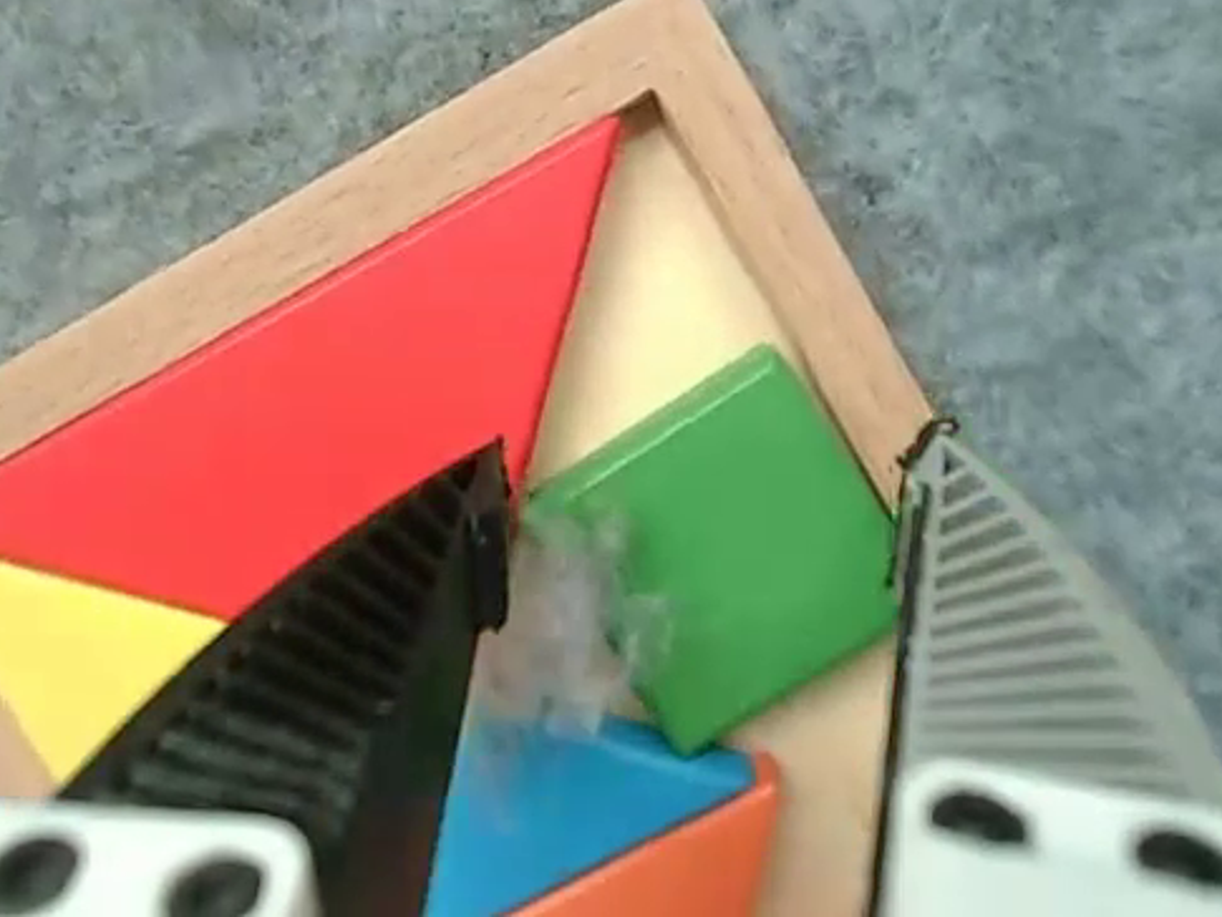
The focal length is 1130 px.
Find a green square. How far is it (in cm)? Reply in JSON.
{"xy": [757, 525], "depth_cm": 13.0}
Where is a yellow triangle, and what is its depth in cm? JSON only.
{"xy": [74, 653], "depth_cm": 13.2}
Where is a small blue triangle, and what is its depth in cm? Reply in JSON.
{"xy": [545, 804], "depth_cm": 13.3}
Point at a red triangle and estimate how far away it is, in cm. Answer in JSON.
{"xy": [207, 477], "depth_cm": 13.0}
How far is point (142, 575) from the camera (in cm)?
13.1
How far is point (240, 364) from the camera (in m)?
0.128
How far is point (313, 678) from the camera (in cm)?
9.3
